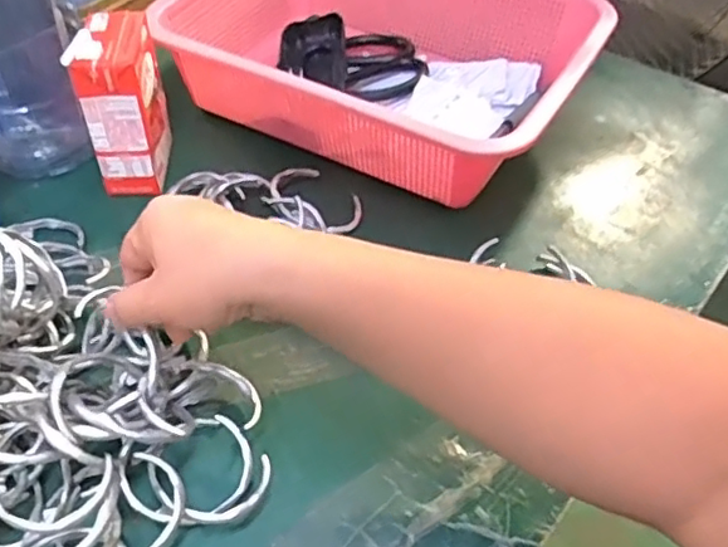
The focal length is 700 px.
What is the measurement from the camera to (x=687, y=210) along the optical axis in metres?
0.522

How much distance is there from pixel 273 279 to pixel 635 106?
407 mm

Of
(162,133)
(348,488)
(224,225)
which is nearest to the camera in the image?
(224,225)

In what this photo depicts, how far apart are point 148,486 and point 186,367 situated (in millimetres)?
66

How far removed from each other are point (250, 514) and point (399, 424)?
3.71 inches

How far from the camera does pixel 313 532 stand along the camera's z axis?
0.346 meters

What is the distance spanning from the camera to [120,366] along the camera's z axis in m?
0.364

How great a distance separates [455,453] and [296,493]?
3.46 inches

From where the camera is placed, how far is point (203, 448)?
0.374 meters

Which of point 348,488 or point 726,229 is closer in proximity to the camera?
point 348,488

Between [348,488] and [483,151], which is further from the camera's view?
[483,151]

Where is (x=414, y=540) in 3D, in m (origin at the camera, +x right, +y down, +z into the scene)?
(0.024, 0.131, 0.347)

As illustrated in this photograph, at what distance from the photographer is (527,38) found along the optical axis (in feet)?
1.911

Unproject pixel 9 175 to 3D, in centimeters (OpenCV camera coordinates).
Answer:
(-26.5, -7.4, 50.1)

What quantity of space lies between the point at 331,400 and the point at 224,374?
2.44 inches

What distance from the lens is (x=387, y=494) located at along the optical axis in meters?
0.362

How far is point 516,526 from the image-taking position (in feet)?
1.179

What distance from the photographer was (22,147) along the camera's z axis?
498 mm

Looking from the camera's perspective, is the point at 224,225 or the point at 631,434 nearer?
the point at 631,434

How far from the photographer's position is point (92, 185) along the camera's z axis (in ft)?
1.676

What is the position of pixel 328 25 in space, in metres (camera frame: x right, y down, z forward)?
(-0.030, -0.197, 0.572)

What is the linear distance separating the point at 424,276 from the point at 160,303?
12.4cm

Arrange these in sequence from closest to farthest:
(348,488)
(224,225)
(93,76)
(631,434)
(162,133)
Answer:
(631,434) → (224,225) → (348,488) → (93,76) → (162,133)
